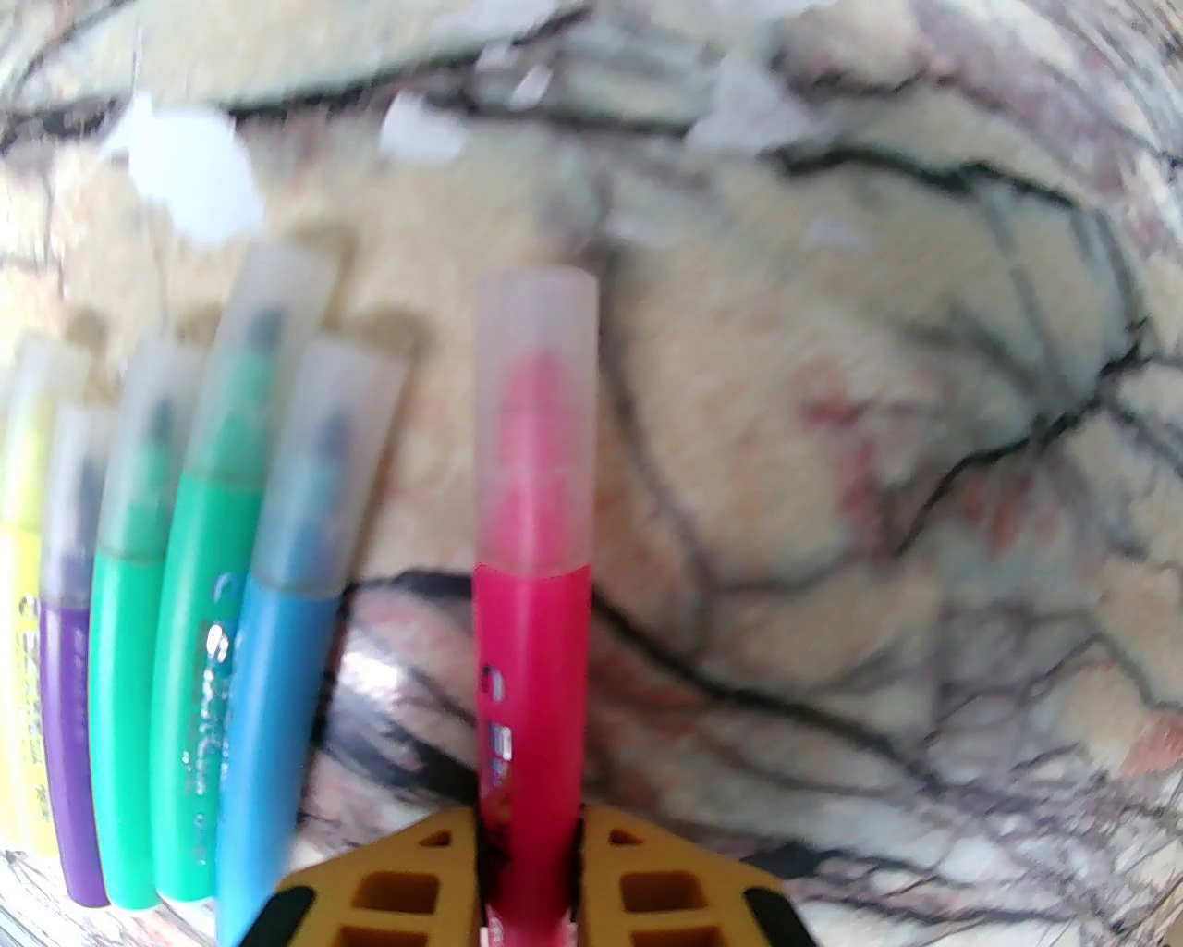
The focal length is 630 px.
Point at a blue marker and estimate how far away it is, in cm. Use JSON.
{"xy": [338, 415], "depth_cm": 8.3}
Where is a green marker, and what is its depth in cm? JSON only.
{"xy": [281, 294], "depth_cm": 8.5}
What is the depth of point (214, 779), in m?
0.087
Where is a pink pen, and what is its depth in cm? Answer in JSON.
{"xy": [536, 313], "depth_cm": 7.2}
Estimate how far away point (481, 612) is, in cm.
7.7
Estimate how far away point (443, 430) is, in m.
0.091
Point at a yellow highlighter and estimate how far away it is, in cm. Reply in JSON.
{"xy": [51, 370], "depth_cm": 8.8}
